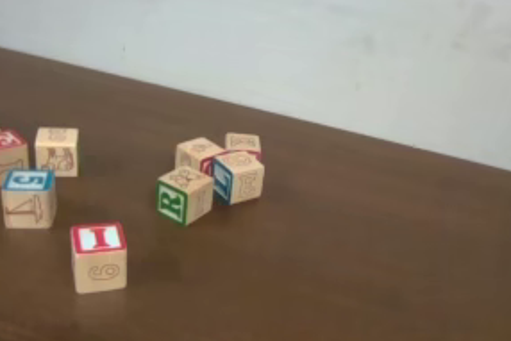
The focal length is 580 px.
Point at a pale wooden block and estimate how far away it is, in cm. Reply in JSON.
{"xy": [97, 238], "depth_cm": 34.9}
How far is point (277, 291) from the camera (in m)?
0.38
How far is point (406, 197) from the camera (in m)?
0.52
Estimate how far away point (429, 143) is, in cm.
61.7
